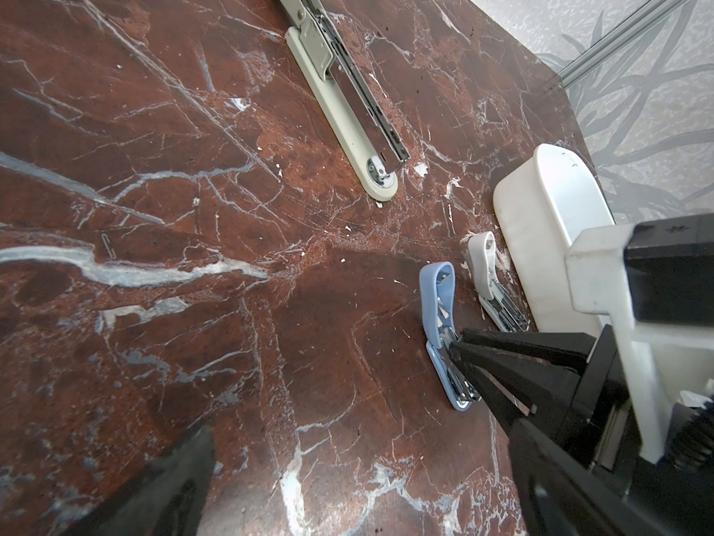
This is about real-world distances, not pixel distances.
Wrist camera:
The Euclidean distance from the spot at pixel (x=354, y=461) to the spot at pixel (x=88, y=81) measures 24.8 centimeters.
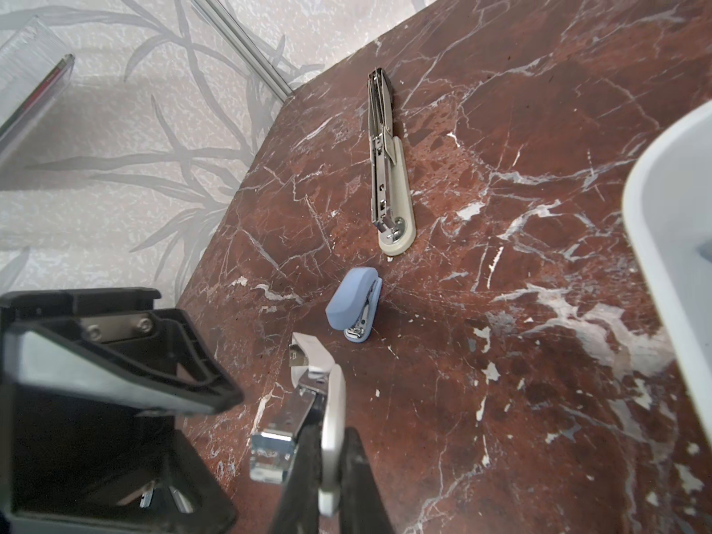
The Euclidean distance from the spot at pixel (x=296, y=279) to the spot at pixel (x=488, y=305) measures 22.4 centimeters.
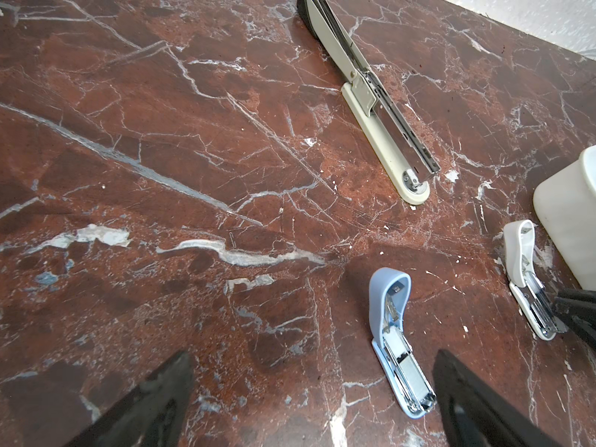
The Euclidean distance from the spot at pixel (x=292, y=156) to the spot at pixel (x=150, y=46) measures 16.9 centimeters.
